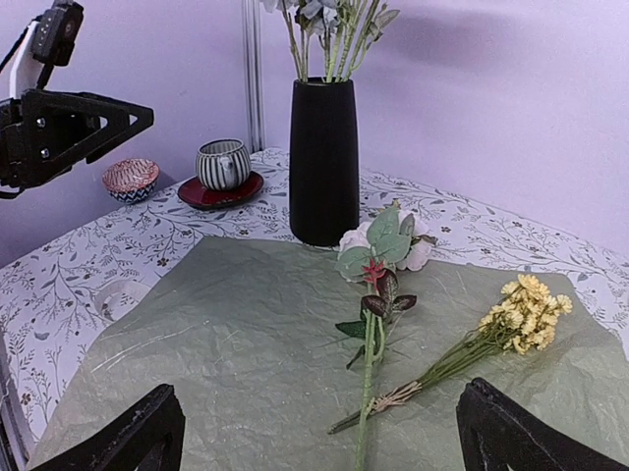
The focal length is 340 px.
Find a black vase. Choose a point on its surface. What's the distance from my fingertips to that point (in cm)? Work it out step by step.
Where the fingertips would meet: at (320, 404), depth ≈ 9.3 cm
Black vase: at (324, 183), depth ≈ 40.3 cm
Ahead = object depth - fingertip depth = 40.3 - 9.3 = 31.0 cm
Right of the fingertips ≈ 0.9 cm
Down from the fingertips ≈ -11.2 cm
Total distance = √(ahead² + right² + down²) = √(31.0² + 0.9² + (-11.2)²) = 33.0 cm
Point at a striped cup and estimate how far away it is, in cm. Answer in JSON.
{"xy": [223, 162], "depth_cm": 52.6}
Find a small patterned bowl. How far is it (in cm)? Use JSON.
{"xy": [130, 181], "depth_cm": 57.4}
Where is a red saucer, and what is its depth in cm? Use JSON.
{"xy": [193, 193], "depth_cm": 57.4}
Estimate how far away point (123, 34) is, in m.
0.488
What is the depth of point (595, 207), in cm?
42.8
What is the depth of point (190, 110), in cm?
68.1
